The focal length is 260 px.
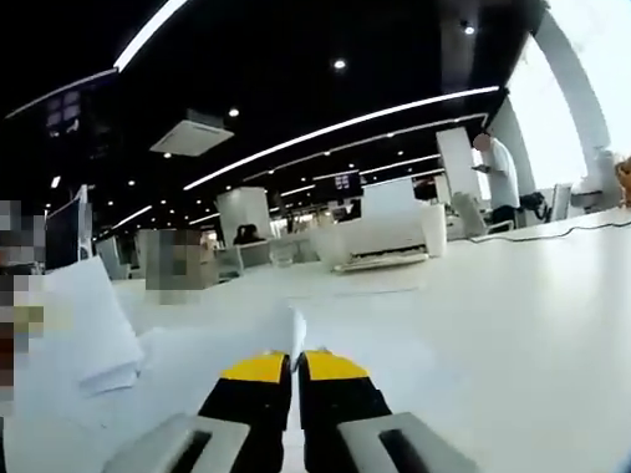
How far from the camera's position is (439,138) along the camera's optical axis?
4.891 meters

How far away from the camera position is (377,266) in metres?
0.728

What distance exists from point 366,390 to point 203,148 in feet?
13.363

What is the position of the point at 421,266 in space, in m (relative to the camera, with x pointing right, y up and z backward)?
(0.265, -0.076, -0.617)

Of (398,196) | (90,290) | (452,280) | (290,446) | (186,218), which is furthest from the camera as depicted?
(186,218)

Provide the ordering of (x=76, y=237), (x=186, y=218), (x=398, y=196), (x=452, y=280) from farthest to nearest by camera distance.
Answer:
(x=186, y=218) > (x=398, y=196) > (x=76, y=237) > (x=452, y=280)

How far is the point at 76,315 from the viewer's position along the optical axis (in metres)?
0.253

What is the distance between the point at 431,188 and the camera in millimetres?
5258

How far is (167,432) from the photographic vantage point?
4.6 centimetres

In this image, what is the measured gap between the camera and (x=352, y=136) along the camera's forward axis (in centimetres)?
501.1

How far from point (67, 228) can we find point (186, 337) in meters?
0.681

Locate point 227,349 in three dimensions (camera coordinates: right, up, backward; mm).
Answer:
(-114, -150, -310)

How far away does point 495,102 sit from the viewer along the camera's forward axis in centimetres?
367.6

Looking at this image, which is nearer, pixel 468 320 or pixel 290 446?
pixel 290 446

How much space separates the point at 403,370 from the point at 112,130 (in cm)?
99.5

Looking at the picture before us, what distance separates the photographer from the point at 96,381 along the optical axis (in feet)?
0.580

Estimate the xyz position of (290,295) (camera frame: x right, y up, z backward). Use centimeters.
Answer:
(-5.6, -13.6, -59.0)

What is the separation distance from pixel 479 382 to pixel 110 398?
32.9 centimetres

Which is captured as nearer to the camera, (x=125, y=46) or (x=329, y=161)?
(x=125, y=46)

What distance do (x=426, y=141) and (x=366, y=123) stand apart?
175.0cm

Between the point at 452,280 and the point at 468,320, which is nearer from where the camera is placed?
the point at 468,320

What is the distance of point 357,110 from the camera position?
13.037ft

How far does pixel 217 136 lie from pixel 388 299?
3.533m
